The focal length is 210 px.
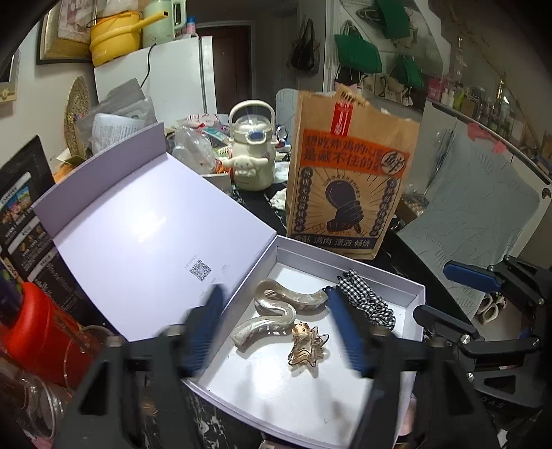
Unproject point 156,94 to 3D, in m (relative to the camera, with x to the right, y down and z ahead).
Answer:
(-0.472, -0.551, 0.606)

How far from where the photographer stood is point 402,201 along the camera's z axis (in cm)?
133.2

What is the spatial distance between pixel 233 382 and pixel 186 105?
918 millimetres

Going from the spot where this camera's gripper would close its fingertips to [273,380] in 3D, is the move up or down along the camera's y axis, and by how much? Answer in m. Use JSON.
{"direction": "down", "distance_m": 0.131}

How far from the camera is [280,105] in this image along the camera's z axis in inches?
28.22

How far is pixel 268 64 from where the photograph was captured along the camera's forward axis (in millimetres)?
2338

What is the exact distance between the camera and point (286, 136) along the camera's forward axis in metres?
0.706

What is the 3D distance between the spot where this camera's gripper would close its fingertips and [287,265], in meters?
0.189

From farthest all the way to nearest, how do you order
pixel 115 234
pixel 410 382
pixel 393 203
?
1. pixel 393 203
2. pixel 115 234
3. pixel 410 382

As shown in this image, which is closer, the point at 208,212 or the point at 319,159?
the point at 319,159

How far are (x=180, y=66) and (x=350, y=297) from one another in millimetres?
934

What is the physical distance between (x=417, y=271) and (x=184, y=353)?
0.378 m

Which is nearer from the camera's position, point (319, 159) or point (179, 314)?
point (179, 314)

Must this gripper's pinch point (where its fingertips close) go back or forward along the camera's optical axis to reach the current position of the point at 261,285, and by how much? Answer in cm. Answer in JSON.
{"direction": "forward", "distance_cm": 11.0}

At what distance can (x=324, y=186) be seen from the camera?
254 millimetres

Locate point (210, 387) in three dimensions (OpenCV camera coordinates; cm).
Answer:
(-7.4, 17.6, 18.8)

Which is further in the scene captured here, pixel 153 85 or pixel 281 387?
pixel 153 85

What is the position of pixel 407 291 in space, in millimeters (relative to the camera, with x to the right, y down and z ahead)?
(180, 78, 241)

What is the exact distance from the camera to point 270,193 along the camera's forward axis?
0.467 metres

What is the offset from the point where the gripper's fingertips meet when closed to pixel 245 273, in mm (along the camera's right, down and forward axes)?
(-35, 10, 110)

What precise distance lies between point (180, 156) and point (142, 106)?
0.189 meters

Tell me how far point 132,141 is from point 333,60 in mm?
1840

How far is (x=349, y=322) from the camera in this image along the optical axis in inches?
3.18

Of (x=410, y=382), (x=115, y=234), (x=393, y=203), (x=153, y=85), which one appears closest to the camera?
(x=410, y=382)

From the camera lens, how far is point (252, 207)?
0.429 m

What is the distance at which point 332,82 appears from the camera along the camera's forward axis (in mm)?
1435

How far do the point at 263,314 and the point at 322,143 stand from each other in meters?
0.215
